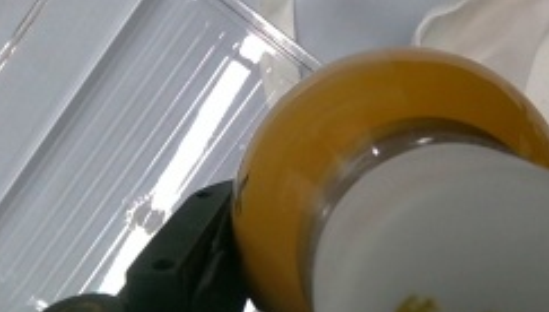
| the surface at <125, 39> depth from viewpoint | 30.1cm |
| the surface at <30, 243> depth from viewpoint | 31.5cm |
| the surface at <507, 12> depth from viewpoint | 22.3cm |
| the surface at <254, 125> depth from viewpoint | 30.1cm |
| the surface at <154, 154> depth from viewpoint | 30.6cm |
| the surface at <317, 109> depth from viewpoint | 7.9cm |
